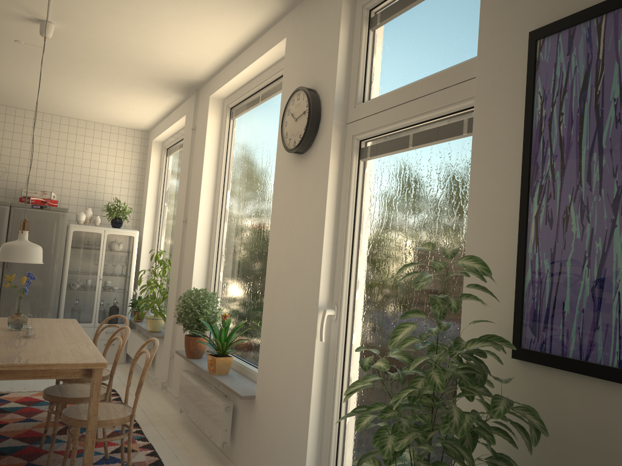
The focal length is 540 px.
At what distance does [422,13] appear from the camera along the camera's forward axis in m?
2.37

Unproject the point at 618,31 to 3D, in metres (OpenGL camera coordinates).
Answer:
(0.80, 0.52, -1.41)

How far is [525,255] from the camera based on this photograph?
1594 millimetres

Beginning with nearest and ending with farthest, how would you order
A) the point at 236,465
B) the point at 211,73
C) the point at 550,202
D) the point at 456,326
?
the point at 550,202 → the point at 456,326 → the point at 236,465 → the point at 211,73

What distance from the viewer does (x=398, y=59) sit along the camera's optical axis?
2.50 m

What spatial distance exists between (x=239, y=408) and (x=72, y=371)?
1.09 m

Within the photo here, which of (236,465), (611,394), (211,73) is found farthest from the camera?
(211,73)

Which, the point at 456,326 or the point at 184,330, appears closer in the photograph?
the point at 456,326

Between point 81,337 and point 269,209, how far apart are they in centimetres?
148

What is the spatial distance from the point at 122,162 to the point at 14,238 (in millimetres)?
1621

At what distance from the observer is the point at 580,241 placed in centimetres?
144

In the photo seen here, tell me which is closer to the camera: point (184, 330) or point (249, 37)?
point (249, 37)

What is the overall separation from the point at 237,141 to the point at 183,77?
836 millimetres

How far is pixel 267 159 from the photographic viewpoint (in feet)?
12.8

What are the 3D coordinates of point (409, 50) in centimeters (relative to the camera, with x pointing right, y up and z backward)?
(45, 81, -243)

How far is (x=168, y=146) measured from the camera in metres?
6.67

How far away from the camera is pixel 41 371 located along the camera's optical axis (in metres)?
2.70

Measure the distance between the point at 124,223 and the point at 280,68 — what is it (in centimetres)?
391

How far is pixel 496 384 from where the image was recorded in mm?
1660

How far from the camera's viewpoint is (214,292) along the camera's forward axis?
4319 mm

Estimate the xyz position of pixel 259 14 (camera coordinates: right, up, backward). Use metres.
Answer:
(-0.33, 1.37, -3.43)

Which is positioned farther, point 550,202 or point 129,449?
point 129,449

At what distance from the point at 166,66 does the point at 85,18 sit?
2.90ft
